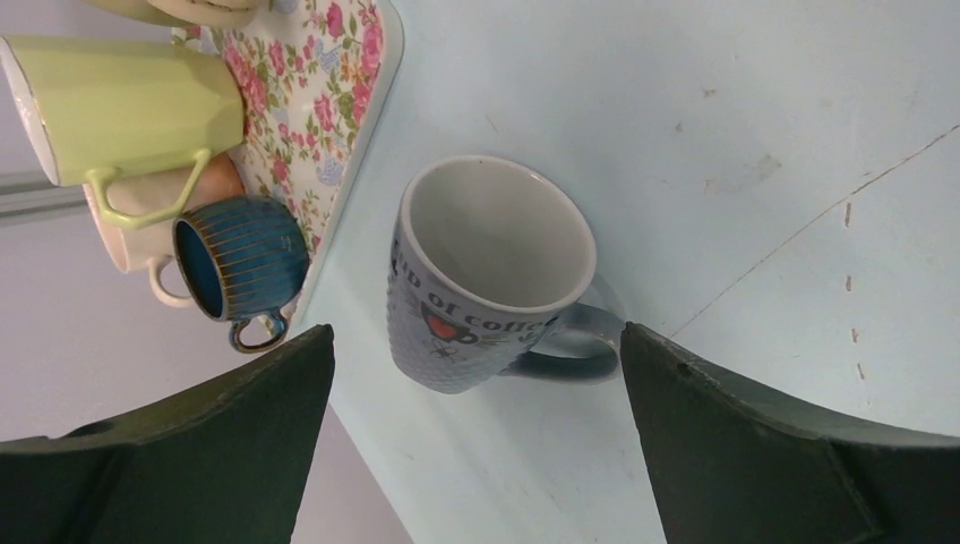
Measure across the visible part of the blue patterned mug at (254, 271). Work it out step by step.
Physical size ≈ 9.1 cm
Endpoints: (190, 293), (307, 253)
Apparent size = √((307 - 190)² + (293 - 253)²) = 124 px
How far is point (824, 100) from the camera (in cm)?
12.5
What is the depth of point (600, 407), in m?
0.208
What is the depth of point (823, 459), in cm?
6.1
